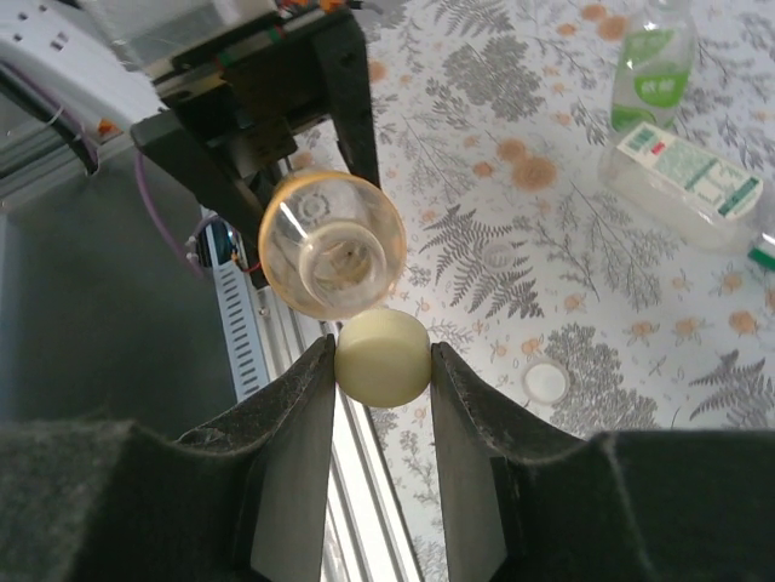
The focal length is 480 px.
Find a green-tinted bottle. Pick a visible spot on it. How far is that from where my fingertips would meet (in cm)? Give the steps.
Where the fingertips would meet: at (384, 350), depth: about 14.9 cm
Green-tinted bottle: at (654, 55), depth: about 40.0 cm
Forward = object depth - fingertip depth = 40.0 - 14.9 = 25.1 cm
Right of the fingertips: about 22.6 cm
Down from the fingertips: about -21.7 cm
Straight-line distance = sqrt(forward^2 + right^2 + down^2) = sqrt(25.1^2 + 22.6^2 + (-21.7)^2) = 40.1 cm
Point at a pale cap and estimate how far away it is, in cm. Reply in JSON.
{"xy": [382, 354], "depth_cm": 13.3}
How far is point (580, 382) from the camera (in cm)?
41.8
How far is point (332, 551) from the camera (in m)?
0.09
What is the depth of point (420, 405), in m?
0.45
